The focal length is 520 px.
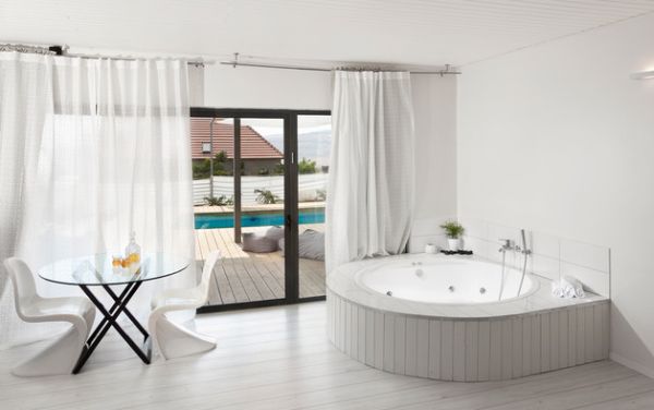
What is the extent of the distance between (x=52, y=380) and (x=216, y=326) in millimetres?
1384

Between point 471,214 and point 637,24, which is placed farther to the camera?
point 471,214

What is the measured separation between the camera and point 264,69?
4914 mm

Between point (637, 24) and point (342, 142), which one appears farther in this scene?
point (342, 142)

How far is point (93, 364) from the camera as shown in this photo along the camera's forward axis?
377 centimetres

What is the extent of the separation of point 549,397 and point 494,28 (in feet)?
8.30

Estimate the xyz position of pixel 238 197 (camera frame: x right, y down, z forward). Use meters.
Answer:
(-0.85, -0.07, 5.01)

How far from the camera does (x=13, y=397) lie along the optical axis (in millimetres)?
3268

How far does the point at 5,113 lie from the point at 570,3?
4.15 meters

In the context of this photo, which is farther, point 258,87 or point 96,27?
point 258,87

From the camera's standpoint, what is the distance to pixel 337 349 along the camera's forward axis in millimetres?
4016

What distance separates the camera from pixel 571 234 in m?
4.11

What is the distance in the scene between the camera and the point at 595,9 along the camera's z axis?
10.8 feet

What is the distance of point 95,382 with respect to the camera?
137 inches

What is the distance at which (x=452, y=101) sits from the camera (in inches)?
218

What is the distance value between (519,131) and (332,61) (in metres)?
1.86

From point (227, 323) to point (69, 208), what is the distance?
1.66 m

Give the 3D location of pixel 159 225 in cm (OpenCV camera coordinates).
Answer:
(-147, 18, 456)

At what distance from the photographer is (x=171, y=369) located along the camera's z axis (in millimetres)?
3678

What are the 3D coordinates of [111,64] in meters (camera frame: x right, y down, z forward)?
(-1.82, -1.18, 4.40)

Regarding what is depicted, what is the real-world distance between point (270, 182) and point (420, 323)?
224 cm
